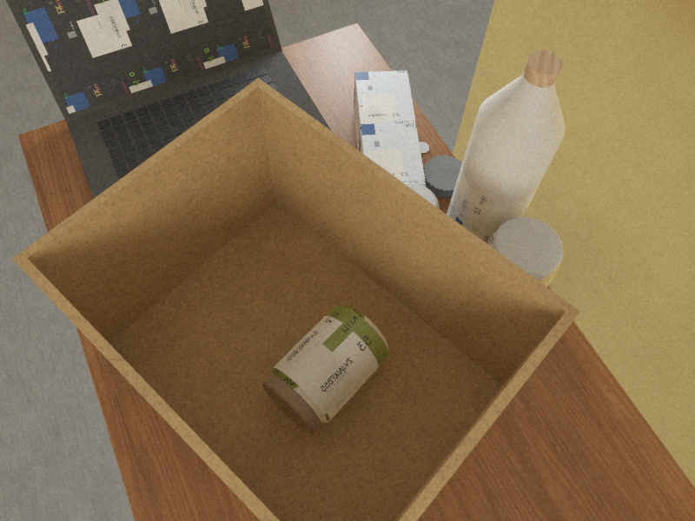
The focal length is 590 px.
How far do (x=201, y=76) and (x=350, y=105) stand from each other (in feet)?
0.771

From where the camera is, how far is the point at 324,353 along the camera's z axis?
2.055ft

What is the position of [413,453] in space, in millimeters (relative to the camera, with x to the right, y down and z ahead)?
(73, 216, 661)

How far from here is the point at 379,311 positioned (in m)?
0.742

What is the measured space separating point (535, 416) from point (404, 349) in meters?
0.169

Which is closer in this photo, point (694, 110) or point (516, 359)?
point (516, 359)

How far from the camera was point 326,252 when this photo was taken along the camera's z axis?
0.781 metres

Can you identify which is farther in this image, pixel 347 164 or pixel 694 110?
pixel 694 110

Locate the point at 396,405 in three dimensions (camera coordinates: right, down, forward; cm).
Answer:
(5.7, 16.8, 68.7)

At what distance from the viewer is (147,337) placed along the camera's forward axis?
0.721 metres

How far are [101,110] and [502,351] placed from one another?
666 mm

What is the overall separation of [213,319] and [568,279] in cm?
83.3

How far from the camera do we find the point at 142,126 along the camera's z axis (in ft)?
2.840

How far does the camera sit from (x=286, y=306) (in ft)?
2.438

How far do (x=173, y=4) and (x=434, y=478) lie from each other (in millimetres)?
747

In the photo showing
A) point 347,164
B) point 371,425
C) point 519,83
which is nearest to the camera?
point 519,83

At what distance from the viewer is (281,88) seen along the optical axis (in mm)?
906

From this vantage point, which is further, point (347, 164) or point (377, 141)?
point (377, 141)

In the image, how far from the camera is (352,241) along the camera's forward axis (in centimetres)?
72.7

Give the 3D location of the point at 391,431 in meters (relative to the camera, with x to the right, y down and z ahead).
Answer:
(0.050, 0.194, 0.672)

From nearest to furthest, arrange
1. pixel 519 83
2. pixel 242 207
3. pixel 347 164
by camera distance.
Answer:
pixel 519 83, pixel 347 164, pixel 242 207

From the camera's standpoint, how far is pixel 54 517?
4.418ft

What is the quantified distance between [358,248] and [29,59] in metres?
1.830
